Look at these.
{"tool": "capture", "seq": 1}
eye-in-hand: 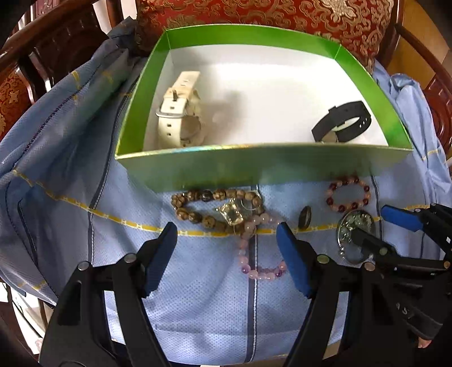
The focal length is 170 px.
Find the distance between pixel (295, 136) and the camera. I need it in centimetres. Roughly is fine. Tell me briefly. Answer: Roughly 20 cm from the viewpoint.
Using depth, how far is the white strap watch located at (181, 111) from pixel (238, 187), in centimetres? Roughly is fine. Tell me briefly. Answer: Best guess: 9 cm.
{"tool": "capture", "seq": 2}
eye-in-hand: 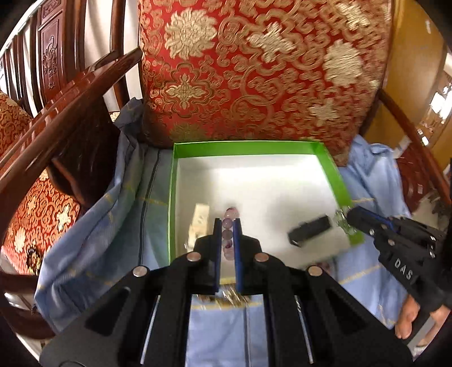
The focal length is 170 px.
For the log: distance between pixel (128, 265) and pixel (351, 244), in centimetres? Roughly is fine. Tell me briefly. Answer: Estimated: 34 cm.
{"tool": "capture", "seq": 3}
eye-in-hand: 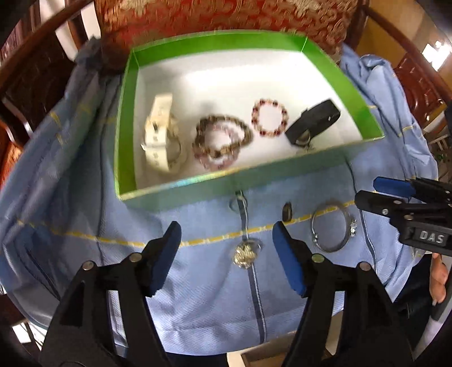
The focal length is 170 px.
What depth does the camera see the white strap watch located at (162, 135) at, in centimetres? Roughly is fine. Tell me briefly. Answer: About 13 cm.
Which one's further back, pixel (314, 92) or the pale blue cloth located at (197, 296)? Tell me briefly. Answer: I think pixel (314, 92).
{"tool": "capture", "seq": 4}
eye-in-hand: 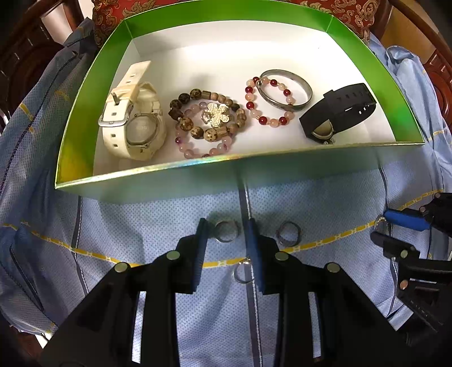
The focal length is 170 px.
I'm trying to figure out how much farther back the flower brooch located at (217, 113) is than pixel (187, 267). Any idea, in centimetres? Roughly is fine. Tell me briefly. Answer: I'd say 7 cm.
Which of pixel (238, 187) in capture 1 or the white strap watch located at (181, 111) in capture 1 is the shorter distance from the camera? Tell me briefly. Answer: The white strap watch located at (181, 111) in capture 1.
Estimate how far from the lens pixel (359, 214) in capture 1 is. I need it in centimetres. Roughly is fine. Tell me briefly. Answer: I'd estimate 16 cm.
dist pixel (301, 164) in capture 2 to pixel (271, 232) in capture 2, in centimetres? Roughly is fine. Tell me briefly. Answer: Close to 14 cm.
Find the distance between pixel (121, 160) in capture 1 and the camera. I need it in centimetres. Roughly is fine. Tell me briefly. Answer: 11 cm.
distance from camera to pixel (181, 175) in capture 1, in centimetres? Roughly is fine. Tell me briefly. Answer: 14 cm or so.
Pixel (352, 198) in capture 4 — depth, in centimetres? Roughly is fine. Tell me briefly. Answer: About 13 cm.
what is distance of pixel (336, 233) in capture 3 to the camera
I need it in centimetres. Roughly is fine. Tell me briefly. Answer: Around 18 cm.
